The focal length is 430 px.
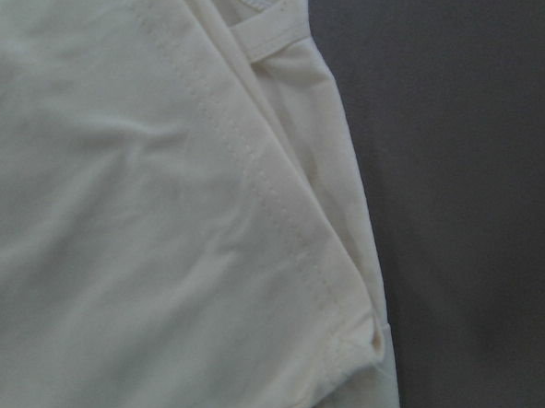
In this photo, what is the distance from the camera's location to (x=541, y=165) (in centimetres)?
16.7

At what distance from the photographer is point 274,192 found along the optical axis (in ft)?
0.528

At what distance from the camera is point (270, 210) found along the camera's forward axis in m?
0.161

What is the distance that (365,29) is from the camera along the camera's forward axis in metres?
0.172

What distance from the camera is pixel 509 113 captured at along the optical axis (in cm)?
16.8

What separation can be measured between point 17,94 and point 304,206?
0.394 ft

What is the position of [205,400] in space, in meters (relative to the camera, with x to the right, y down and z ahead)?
(-0.024, 0.071, 0.157)

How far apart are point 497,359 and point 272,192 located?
10.7 cm

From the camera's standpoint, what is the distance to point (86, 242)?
0.535 feet

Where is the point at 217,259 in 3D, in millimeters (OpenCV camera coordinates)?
(-21, 21, 161)

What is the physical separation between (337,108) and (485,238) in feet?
0.253

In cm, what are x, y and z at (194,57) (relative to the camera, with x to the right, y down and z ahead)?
(-3.1, -5.7, 16.7)

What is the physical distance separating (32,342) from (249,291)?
82 mm

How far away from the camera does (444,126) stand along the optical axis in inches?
6.63

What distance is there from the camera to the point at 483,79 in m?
0.169

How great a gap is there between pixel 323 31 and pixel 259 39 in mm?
27

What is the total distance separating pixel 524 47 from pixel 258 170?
120 millimetres

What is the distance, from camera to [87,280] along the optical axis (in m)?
0.161
